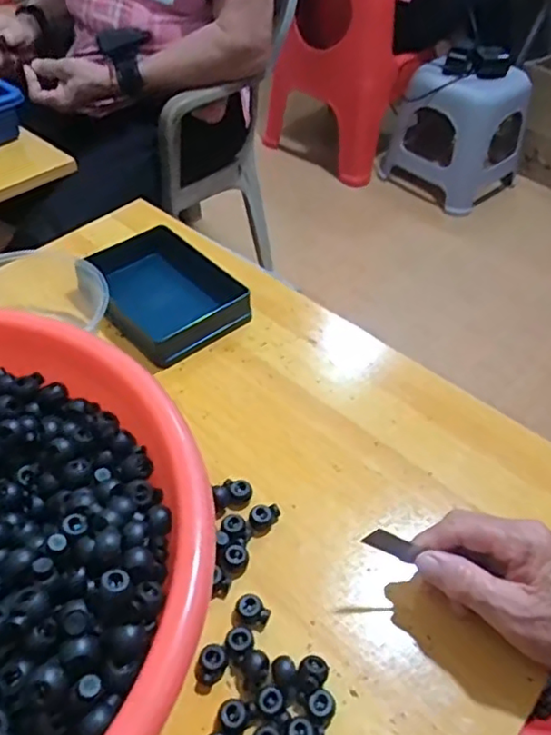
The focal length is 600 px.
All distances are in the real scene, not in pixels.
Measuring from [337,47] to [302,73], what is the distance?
4.83 inches

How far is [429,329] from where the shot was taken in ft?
4.498

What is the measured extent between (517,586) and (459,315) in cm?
110.9

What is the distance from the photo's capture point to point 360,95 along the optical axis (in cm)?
162.5

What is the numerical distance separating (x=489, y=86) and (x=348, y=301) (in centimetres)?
64.7

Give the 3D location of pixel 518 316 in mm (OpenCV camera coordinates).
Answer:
(562, -117, 1395)

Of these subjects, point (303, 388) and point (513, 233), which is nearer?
point (303, 388)

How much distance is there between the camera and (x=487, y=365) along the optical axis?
4.161 feet

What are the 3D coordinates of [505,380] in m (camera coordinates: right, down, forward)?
(0.477, 0.027, 1.252)

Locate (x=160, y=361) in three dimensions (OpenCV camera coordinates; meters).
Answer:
(-0.103, -0.006, 0.540)

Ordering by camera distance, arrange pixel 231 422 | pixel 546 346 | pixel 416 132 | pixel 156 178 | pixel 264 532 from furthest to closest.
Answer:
pixel 416 132, pixel 546 346, pixel 156 178, pixel 231 422, pixel 264 532

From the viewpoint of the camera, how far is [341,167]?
1767 millimetres

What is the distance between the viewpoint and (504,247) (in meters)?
1.588

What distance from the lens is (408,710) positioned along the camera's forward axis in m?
0.353

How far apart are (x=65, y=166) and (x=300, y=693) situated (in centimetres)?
69.2

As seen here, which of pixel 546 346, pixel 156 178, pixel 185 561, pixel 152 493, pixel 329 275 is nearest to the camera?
pixel 185 561

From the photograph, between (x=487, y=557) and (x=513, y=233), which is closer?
(x=487, y=557)

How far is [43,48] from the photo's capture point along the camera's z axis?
107.0 cm

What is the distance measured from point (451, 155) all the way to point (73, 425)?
4.745 feet

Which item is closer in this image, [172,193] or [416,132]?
[172,193]

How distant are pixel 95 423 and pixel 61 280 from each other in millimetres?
257

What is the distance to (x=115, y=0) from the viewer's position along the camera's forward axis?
0.955 metres

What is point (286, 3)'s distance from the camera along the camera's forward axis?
1012 millimetres
